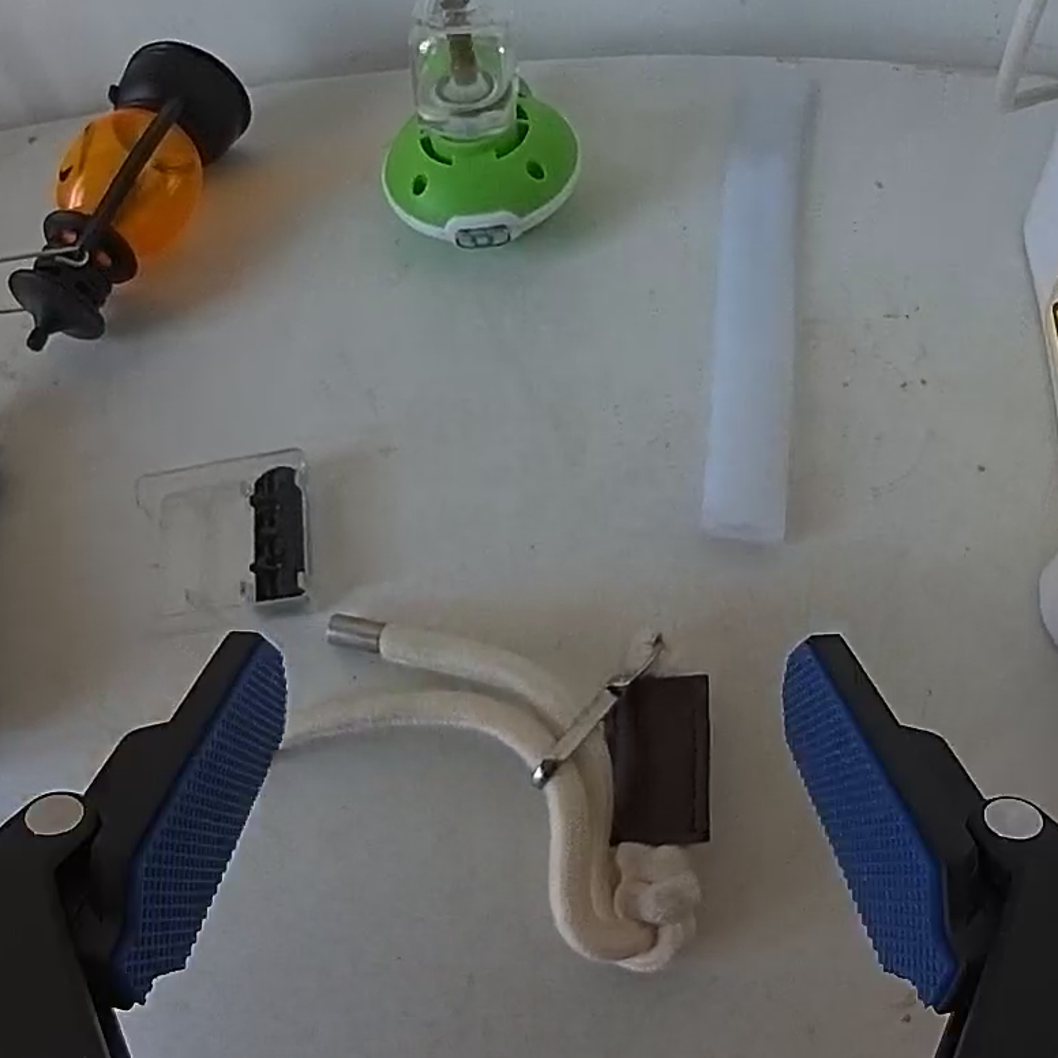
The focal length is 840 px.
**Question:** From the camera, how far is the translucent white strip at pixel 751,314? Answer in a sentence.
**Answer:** Its depth is about 24.2cm.

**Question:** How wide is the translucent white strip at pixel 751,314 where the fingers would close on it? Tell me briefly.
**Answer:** Approximately 2.6cm.

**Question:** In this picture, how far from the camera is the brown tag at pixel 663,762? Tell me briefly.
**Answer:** Estimated at 17.1cm.

